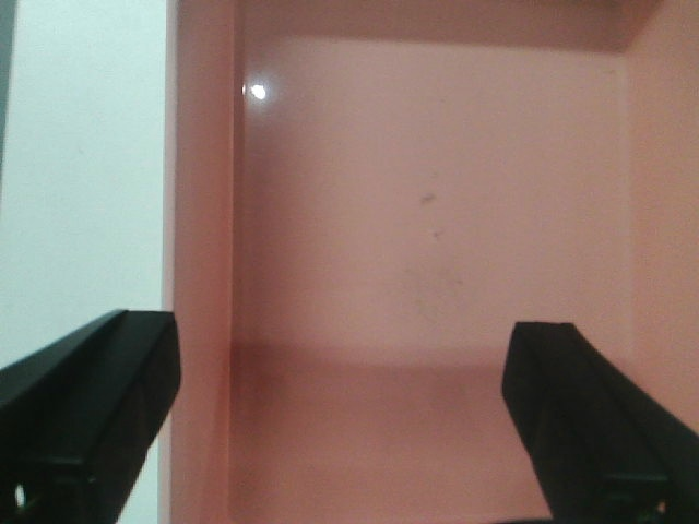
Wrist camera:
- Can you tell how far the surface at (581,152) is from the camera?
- Depth: 28.8 cm.
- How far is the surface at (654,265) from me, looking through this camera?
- 28.8 cm or so.
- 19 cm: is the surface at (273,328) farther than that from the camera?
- Yep
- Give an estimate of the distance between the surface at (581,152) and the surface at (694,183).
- It's about 5.5 cm.
